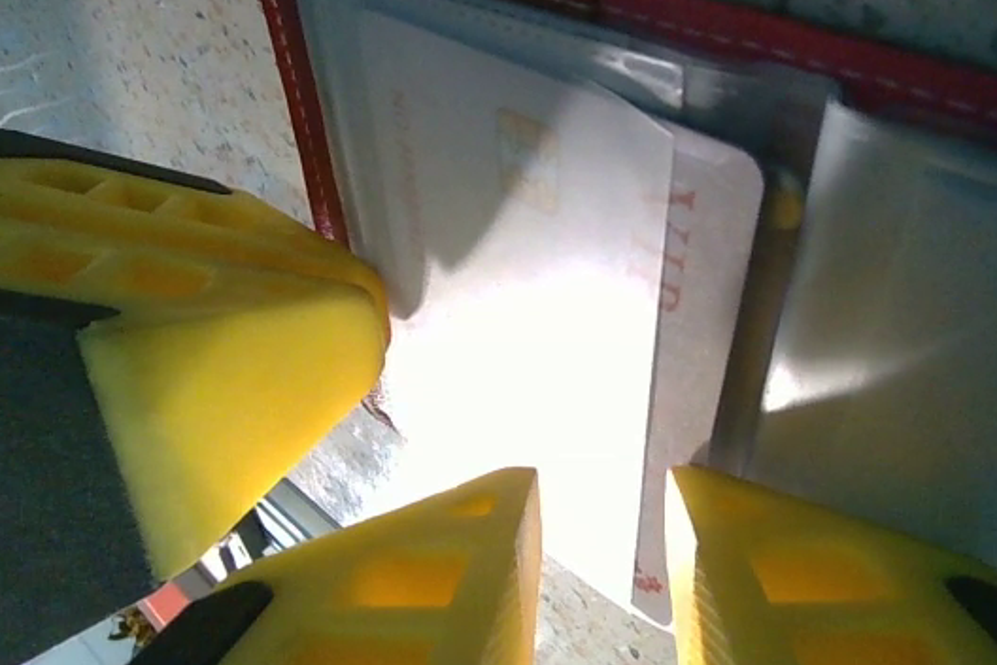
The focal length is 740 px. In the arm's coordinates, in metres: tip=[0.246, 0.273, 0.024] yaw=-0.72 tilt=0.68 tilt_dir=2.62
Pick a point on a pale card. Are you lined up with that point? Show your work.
Pale card: pixel (712, 316)
Spot straight below the gripper: (638, 464)
Gap right in the picture ~ 0.010 m
Gap up in the picture ~ 0.031 m
Picture right, in the arm's axes = (cos(yaw), sin(yaw)) = (cos(-0.72), sin(-0.72)) = (0.752, -0.659)
Picture up, in the arm's axes = (-sin(yaw), cos(yaw)) = (0.659, 0.752)
Move = gap right * picture right + gap up * picture up = 0.010 * (0.752, -0.659) + 0.031 * (0.659, 0.752) = (0.028, 0.017) m
Goal = tip + move = (0.246, 0.273) + (0.028, 0.017) = (0.274, 0.290) m
Length of the move = sqrt(0.028**2 + 0.017**2) = 0.033 m
Lined up (within 0.02 m)? 0.033 >= 0.02, so no
